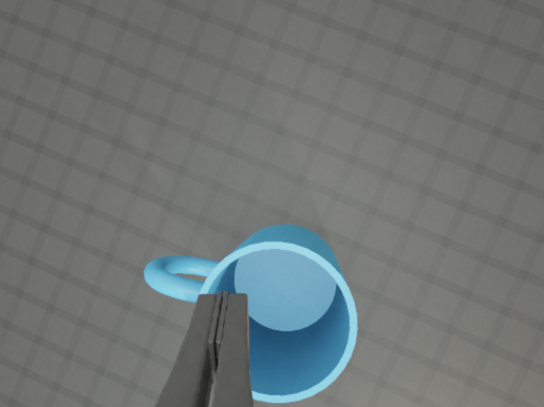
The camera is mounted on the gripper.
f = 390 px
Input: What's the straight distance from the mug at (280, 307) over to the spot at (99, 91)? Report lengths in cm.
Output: approximately 17.9 cm
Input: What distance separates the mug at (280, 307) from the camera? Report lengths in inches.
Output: approximately 9.6 in
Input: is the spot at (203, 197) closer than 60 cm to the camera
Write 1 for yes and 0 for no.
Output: 1
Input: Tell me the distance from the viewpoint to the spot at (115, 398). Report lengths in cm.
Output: approximately 25.9 cm
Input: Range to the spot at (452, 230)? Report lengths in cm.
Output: approximately 23.6 cm
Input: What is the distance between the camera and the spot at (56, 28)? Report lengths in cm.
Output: approximately 25.3 cm
